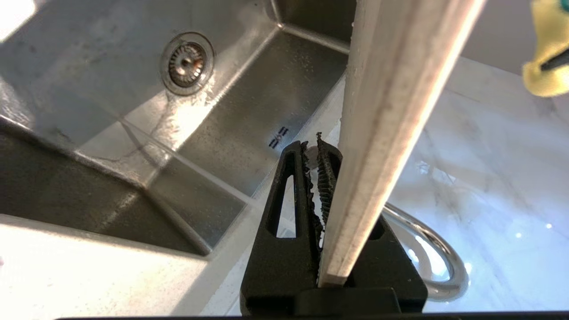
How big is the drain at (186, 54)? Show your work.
Real size ~ 11.3 cm
Edges: (185, 95), (188, 32)
Size in pixels = sqrt((188 - 185)**2 + (95 - 32)**2) = 63 px
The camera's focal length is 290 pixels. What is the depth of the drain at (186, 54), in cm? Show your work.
Depth = focal length * real size / size in pixels = 290 * 11.3 / 63 = 52.0 cm
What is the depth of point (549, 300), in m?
0.45
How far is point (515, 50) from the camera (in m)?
0.58
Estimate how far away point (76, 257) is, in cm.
26.5
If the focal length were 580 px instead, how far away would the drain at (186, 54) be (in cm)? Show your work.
Depth = focal length * real size / size in pixels = 580 * 11.3 / 63 = 104.0 cm
